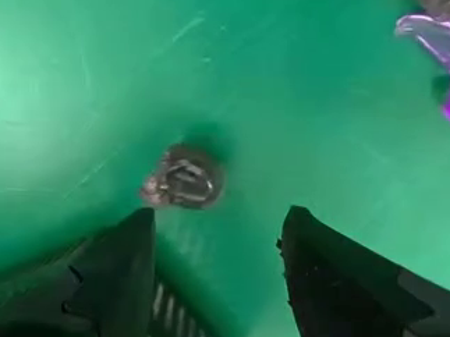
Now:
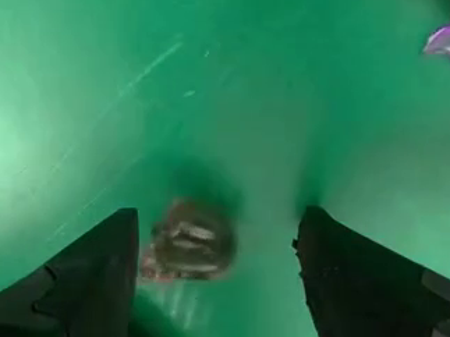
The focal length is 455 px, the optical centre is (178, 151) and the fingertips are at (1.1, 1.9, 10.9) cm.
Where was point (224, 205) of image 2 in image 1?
[223, 152]
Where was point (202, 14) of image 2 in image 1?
out of view
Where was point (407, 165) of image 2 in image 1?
[377, 126]
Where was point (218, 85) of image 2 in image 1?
[228, 54]
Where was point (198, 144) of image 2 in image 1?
[208, 101]
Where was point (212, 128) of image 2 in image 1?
[220, 88]
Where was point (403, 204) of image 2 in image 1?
[371, 159]
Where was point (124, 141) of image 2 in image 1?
[150, 95]
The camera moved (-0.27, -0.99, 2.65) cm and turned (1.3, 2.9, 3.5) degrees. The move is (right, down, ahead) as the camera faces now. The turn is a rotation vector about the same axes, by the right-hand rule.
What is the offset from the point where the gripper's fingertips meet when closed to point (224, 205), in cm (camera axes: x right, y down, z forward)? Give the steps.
Match in image 1: (223, 152)
Lens distortion: small
With the camera's turn undone = (223, 152) rotated by (-1.3, -2.9, -3.5) degrees = (200, 160)
Disparity in y = 160 − 205 = -45 px
Pixels from centre = 160 − 151 = 9 px
Depth = (focal length × move down − pixels from centre × move ahead) ÷ disparity = (455 × (-0.99) − 9 × 2.65) ÷ (-45) = (-450.45 − 23.85) ÷ (-45) = -474.3 ÷ (-45) = 10.5 cm
Right of the camera = (x − centre x) × depth ÷ focal length = (224 − 178) × 10.5 ÷ 455 = 1.1 cm
Down from the camera = (y − centre y) × depth ÷ focal length = (205 − 151) × 10.5 ÷ 455 = 1.2 cm
From the fingertips = (right, down, depth) − fingertips = (1.1, 1.2, 10.5) − (1.1, 1.9, 10.9) = (0.0, -0.7, -0.4) cm
If I closed now, would that point be between the fingertips? yes
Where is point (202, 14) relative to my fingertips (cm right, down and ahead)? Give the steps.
Match in image 1: out of view, so can't triangulate
Estimated depth ≈ 9.0 cm
Right of the camera = (x − centre x) × depth ÷ focal length = (202 − 178) × 9.0 ÷ 455 = 0.5 cm
Down from the camera = (y − centre y) × depth ÷ focal length = (14 − 151) × 9.0 ÷ 455 = -2.7 cm
From the fingertips = (right, down, depth) − fingertips = (0.5, -2.7, 9.0) − (1.1, 1.9, 10.9) = (-0.6, -4.6, -1.9) cm
If I closed now, would that point be between the fingertips? no
